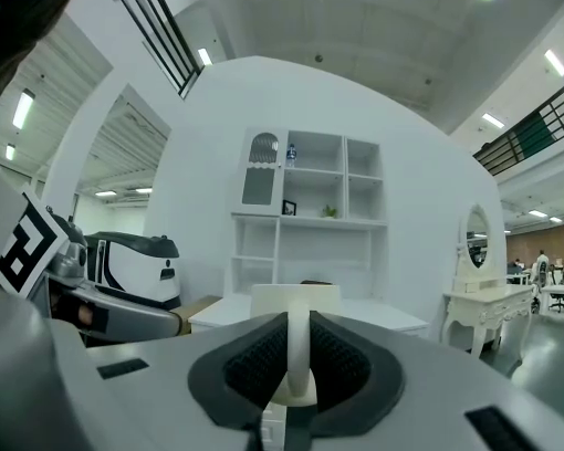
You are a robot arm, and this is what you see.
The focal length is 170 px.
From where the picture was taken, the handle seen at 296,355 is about 0.3 feet away.
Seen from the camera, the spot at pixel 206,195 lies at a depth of 4.6 feet.
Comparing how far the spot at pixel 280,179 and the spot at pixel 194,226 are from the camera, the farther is the spot at pixel 194,226.
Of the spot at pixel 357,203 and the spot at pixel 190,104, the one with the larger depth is the spot at pixel 190,104.
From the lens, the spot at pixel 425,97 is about 9.3 feet away.
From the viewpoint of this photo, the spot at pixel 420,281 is 3.4 feet away.
